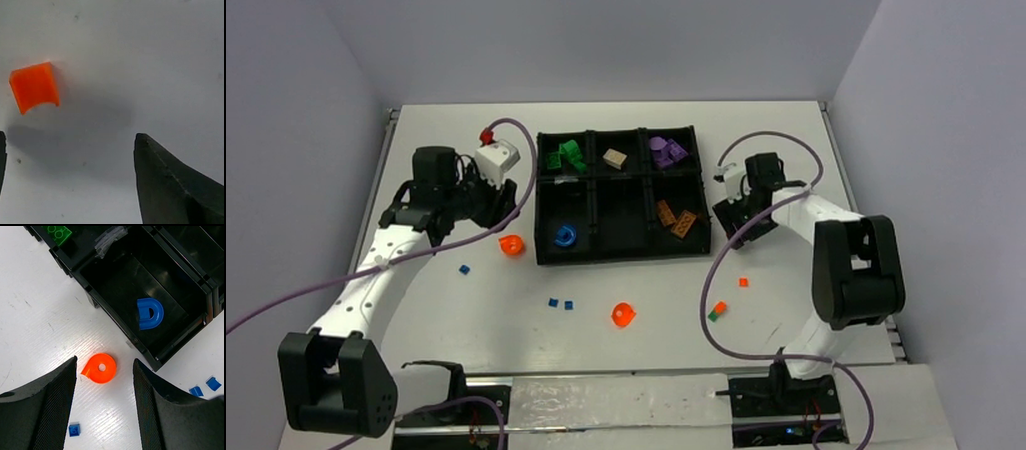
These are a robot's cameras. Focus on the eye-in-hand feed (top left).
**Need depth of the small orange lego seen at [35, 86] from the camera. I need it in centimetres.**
About 13.8 cm.

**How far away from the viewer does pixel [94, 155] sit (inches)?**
About 6.5 in.

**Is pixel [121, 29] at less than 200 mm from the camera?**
Yes.

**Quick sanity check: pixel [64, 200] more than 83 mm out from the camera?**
Yes.

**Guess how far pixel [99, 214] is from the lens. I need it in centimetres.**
About 18.3 cm.

